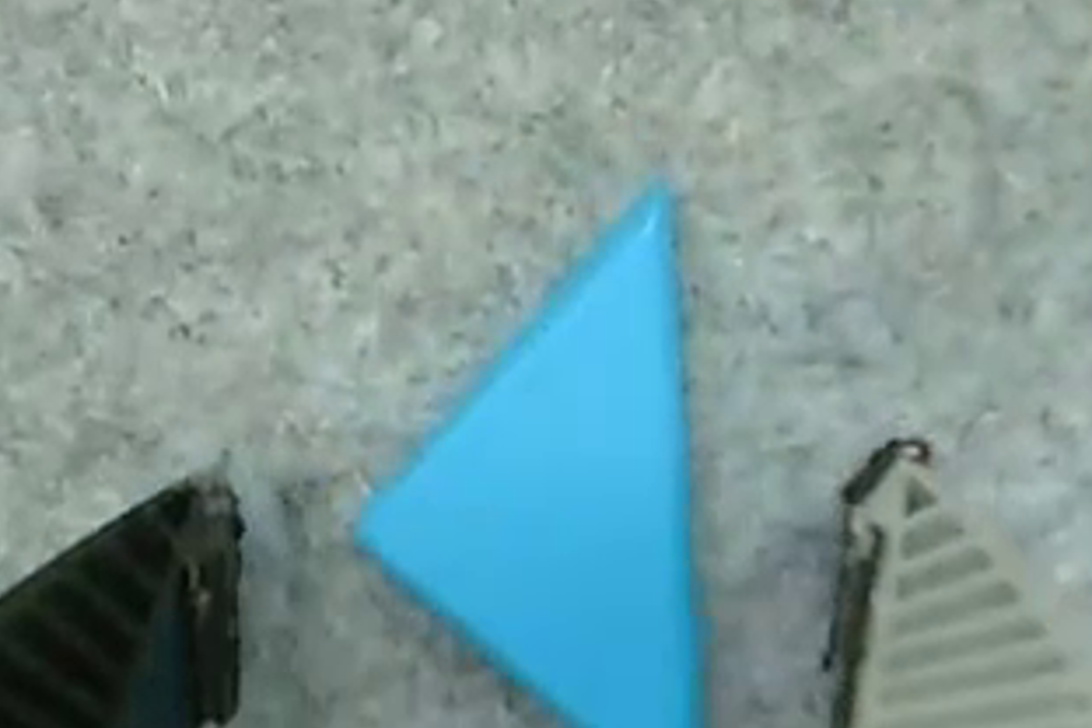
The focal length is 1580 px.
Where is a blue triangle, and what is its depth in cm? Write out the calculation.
Pixel: (568, 509)
Edges: (357, 524), (689, 506)
Size in the image = √((689 - 357)² + (524 - 506)²) = 332 px
True size ≈ 2.4 cm
Distance = focal length · true size / size in the image = 1580 · 2.4 / 332 = 11.4 cm
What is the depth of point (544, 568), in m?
0.11
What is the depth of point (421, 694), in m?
0.13
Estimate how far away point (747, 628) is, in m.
0.12
